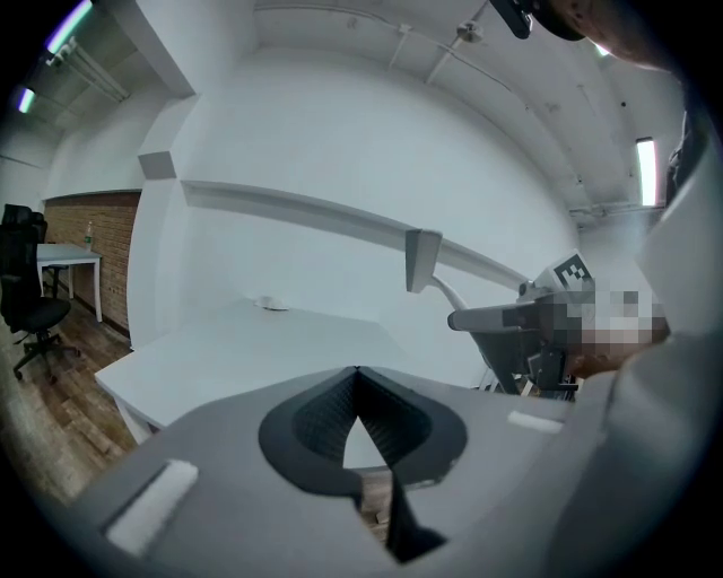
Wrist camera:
how far away is point [229, 309] from the camera in this shot
In mm, please. Use a full sentence. Answer: The depth of point [229, 309] is 806 mm.
What distance separates point [388, 168] from the camera (mm)? Use a full sentence. Answer: Along the camera's viewing axis, point [388, 168] is 1023 mm out.
Say the depth of point [478, 304]. In mm, please. Use a full sentence. Answer: The distance from the camera to point [478, 304] is 1469 mm.
Say the depth of point [324, 294]. In mm, please. Use a full sentence. Answer: From the viewpoint of this photo, point [324, 294] is 1185 mm away.
How far is point [398, 331] from where the picture was taken (mm)? Use a full sentence. Answer: Measured from the camera, point [398, 331] is 1322 mm away.
Camera distance of point [390, 184] (mm)? Use a full sentence. Answer: The distance from the camera to point [390, 184] is 1037 mm.
What's the depth to point [347, 171] (mm)? Use a full sentence. Answer: The camera depth at point [347, 171] is 975 mm.
